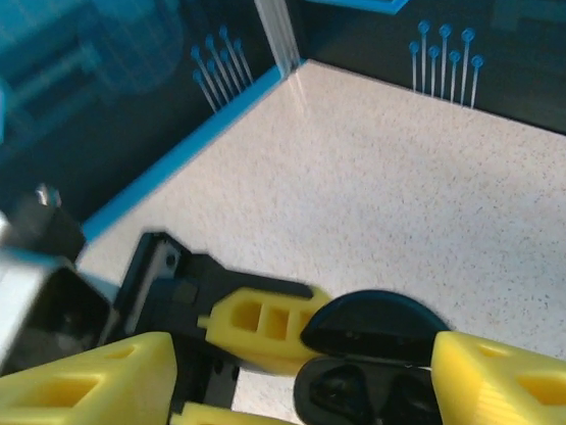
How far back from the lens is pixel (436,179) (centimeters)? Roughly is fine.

58 cm

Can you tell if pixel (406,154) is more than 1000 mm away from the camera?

No

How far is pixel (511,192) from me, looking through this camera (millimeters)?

534 mm

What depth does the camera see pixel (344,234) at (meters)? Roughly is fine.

0.57 m

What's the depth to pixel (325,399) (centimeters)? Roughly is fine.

11 cm

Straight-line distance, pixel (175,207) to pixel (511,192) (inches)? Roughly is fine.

21 in

